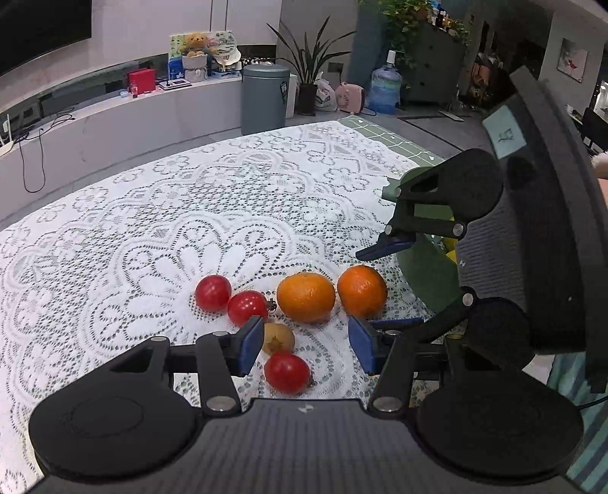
Query: What is the Euclidean distance between pixel (503, 284) and pixel (277, 230) (cm)? A rough figure will do. Say it as you would aloud.
Result: Twenty-four centimetres.
Query: Estimate the real-world distance between pixel (299, 253) and pixel (374, 167). (in cm) A rough figure will do. Say it as you would aloud.
Result: Twenty-five centimetres.
Query: Distance from camera: which is greater, pixel (299, 253) or pixel (374, 167)?
Result: Pixel (374, 167).
Query: What depth does the camera see pixel (468, 181) at (cm)? A rough figure will do. Say it as you would aloud.
Result: Fourteen centimetres.
Query: In terms of distance from the camera, by what margin does pixel (277, 230) exceed pixel (503, 284) (cm)? A rough figure will do. Say it as you would aloud.
Result: Nineteen centimetres.
Query: Camera-to-pixel (140, 174) range (cm)? A rough figure will do. Say it as you would aloud.
Result: Thirty-seven centimetres.
Query: What's the range from the camera to pixel (410, 107) (cm)? A rough figure will do. Say it as you would aloud.
Result: Two hundred fifty-five centimetres.
Query: Work out how far pixel (468, 181) is from pixel (410, 107). (in cm) A rough figure will do. Say it as you would aloud.
Result: Three hundred one centimetres.
